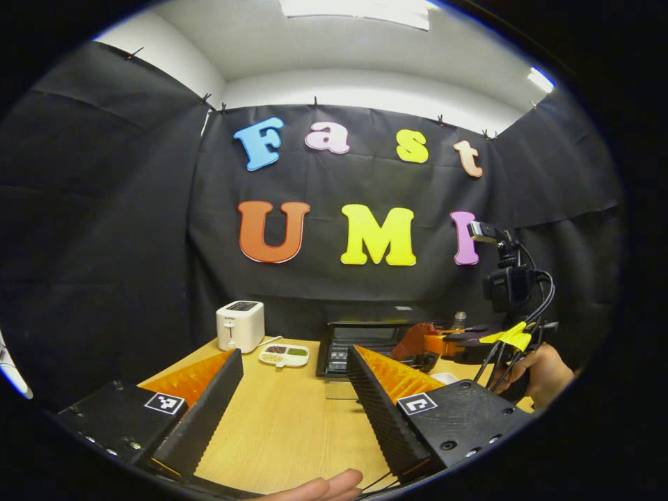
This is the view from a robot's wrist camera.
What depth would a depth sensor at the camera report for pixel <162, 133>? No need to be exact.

around 56 cm

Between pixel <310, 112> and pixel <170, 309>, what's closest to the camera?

pixel <170, 309>

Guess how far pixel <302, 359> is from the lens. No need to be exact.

around 56 cm

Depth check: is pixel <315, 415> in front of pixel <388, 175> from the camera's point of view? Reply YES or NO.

YES

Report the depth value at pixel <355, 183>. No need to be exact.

around 95 cm

